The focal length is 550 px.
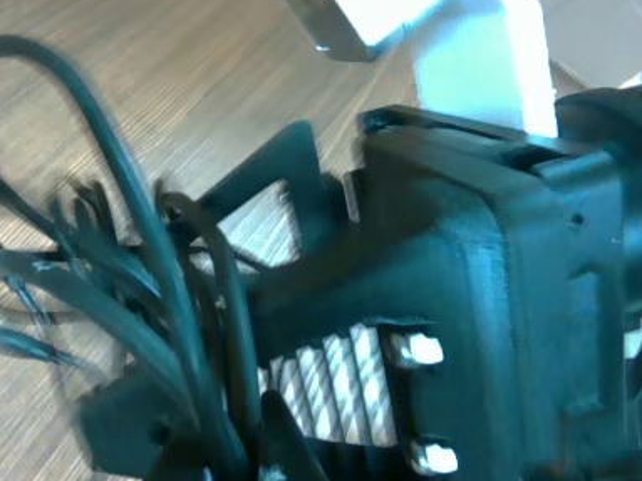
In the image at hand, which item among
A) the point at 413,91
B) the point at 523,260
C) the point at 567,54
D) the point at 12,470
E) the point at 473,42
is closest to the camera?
the point at 523,260

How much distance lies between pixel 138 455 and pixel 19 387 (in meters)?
0.270

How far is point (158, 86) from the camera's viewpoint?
454 millimetres

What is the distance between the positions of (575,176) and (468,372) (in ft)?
0.124

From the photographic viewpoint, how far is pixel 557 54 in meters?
0.764

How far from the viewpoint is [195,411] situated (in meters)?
0.080

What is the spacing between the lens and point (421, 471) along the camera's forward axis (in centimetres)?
9.9

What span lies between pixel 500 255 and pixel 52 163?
1.246 ft

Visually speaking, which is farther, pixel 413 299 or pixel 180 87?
pixel 180 87

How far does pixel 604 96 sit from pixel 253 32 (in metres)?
0.442

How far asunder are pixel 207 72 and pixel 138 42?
66 mm

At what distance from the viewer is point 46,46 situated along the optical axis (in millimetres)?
418

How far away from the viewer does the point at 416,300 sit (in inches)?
3.35

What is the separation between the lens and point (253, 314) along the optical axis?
0.302ft

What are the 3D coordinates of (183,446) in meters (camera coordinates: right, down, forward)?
(-0.018, 0.027, 0.070)

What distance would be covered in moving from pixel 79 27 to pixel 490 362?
1.542 ft

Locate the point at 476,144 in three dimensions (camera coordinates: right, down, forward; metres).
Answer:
(0.031, -0.020, 0.115)

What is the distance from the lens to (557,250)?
3.53 inches

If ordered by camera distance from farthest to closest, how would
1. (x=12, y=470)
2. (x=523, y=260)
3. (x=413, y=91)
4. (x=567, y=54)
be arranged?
(x=567, y=54) → (x=413, y=91) → (x=12, y=470) → (x=523, y=260)

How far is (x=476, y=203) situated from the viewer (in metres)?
0.085

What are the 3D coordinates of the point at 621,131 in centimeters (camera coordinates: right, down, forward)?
(7.0, -2.6, 13.8)

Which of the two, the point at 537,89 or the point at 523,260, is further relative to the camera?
the point at 537,89

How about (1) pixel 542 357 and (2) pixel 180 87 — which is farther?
(2) pixel 180 87
